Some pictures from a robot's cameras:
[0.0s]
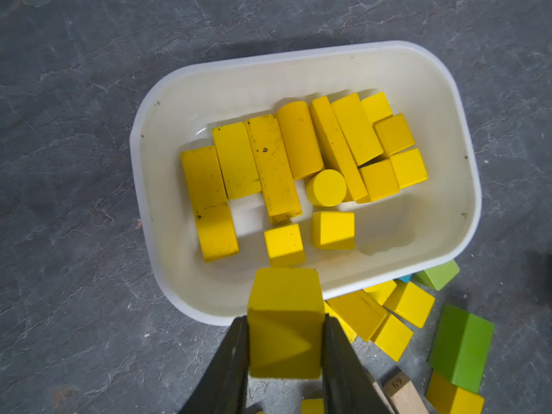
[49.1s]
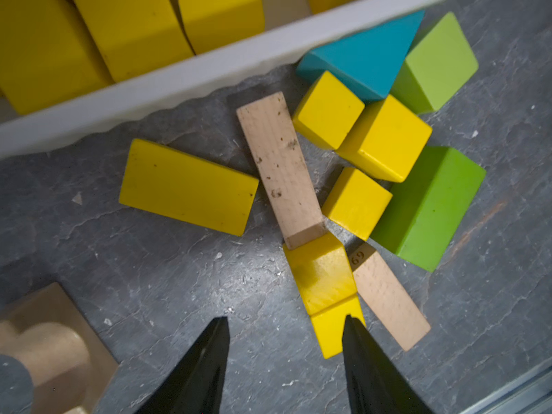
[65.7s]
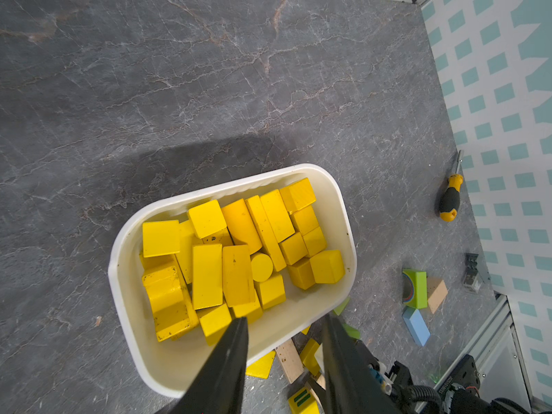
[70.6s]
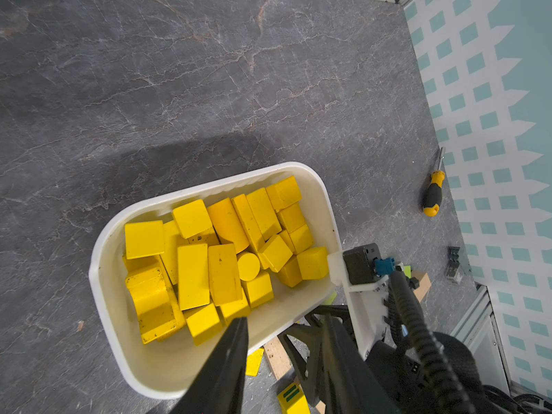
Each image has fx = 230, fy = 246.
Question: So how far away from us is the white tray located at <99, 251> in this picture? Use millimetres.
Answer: 184

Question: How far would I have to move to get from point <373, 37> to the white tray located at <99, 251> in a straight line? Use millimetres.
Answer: 569

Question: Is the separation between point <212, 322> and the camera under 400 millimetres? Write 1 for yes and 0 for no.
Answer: 1

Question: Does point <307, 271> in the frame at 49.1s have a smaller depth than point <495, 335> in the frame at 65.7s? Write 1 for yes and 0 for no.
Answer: 1

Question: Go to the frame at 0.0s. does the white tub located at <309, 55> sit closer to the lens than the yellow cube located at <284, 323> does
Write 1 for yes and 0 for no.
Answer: 0

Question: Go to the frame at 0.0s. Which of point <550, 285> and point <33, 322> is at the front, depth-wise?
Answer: point <33, 322>

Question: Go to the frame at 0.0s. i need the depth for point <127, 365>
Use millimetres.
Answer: 200

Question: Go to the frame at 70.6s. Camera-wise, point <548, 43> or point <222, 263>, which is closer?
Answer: point <222, 263>

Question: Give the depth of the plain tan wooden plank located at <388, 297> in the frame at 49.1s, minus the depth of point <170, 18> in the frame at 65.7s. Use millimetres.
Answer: -131

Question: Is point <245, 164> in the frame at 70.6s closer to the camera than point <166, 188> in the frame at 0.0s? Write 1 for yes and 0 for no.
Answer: 0

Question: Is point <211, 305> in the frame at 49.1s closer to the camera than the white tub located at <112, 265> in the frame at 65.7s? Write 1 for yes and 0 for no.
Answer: 1

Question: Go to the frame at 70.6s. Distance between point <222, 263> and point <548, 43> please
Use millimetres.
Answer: 658

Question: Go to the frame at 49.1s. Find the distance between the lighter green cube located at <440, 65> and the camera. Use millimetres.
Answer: 103

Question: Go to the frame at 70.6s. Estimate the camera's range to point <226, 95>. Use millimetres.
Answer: 308

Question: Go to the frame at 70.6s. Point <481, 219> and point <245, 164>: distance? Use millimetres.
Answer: 620

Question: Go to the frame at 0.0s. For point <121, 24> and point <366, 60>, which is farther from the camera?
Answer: point <121, 24>

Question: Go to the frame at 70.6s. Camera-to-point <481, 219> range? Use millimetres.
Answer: 565

